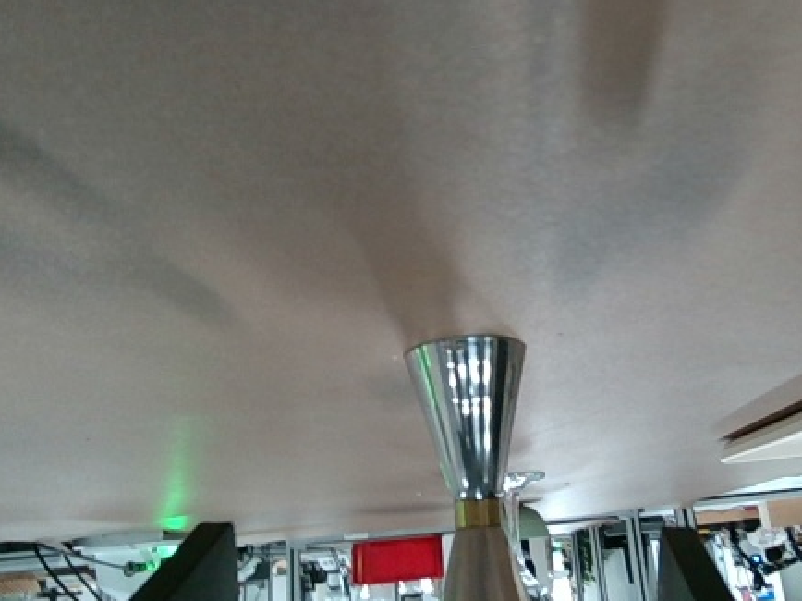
To line up on the jigger seen at [466, 418], the camera view shows the gripper should go up.
Moving straight along its axis, the tool tip reaches the level of the jigger seen at [466, 418] after 61 mm.
